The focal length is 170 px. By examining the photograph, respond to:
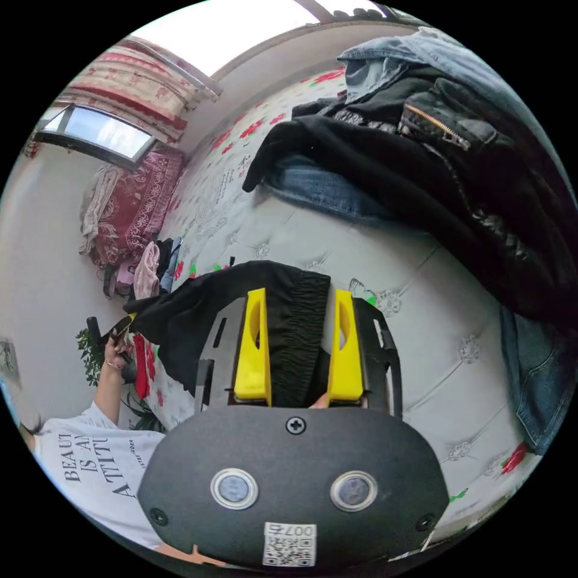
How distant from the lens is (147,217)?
0.879m

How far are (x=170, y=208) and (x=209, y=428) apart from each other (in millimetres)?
1385

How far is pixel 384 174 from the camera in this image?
141mm

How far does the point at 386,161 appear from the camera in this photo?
134mm

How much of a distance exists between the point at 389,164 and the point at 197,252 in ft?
1.775

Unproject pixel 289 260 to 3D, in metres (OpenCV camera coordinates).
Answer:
(-0.001, -0.059, 0.283)

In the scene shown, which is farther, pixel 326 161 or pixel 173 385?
pixel 173 385

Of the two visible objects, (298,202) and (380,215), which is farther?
(298,202)

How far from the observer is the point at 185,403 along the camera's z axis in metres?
0.408

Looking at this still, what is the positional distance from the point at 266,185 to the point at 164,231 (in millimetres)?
922

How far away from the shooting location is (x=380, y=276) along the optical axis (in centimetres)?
19.9

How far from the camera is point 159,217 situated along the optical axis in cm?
94.0

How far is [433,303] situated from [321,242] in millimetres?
180

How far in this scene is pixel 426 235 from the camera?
6.70 inches

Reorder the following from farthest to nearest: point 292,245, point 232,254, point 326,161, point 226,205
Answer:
point 226,205 > point 232,254 > point 292,245 > point 326,161

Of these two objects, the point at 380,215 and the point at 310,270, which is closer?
the point at 380,215

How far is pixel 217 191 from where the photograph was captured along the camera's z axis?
0.527 m

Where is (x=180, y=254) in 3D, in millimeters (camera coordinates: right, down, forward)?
(-439, -160, 585)

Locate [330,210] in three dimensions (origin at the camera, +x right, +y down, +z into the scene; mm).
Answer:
(64, -133, 244)

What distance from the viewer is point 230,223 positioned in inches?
16.26

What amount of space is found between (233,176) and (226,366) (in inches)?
24.64

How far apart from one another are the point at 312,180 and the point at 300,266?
0.147 metres

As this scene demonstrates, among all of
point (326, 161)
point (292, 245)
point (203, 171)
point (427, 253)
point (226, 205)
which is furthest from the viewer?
point (203, 171)
